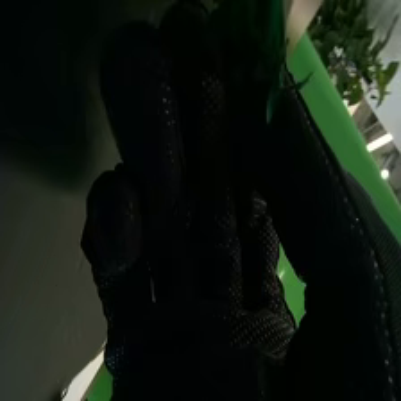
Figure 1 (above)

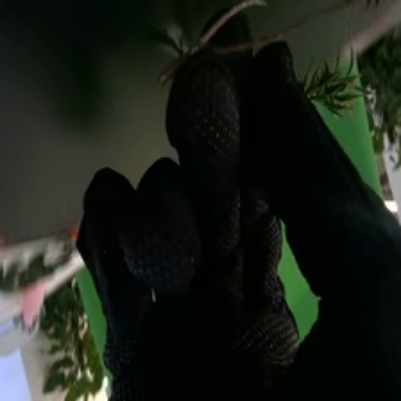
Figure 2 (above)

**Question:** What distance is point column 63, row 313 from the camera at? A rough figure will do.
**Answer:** Roughly 2603 millimetres.

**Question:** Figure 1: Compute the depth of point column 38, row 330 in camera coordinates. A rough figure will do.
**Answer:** Roughly 195 millimetres.

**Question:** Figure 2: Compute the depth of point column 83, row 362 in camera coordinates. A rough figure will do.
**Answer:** Roughly 2647 millimetres.

